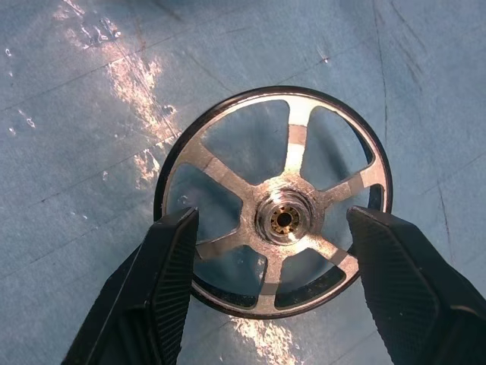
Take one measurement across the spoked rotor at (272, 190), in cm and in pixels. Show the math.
Actual size: about 8.4 cm
Edge pixels: (226, 100), (328, 299)
Size in the image = sqrt((328 - 226)^2 + (299 - 100)^2) = 224 px
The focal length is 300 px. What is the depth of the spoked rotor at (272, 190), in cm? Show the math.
Depth = focal length * actual size / size in the image = 300 * 8.4 / 224 = 11.2 cm
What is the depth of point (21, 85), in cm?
11.1
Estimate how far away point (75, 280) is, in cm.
11.3
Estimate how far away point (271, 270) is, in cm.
11.0
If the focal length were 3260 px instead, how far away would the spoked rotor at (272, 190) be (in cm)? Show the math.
Depth = focal length * actual size / size in the image = 3260 * 8.4 / 224 = 122.2 cm
